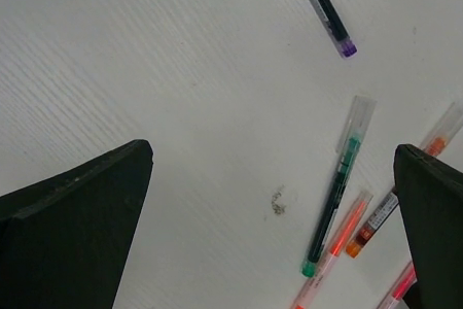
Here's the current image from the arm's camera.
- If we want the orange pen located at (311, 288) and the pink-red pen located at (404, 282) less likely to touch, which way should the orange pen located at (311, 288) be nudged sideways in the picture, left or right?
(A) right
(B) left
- B
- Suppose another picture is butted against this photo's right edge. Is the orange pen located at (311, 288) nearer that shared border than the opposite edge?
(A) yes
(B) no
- A
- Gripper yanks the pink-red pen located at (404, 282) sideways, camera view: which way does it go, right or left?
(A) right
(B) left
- B
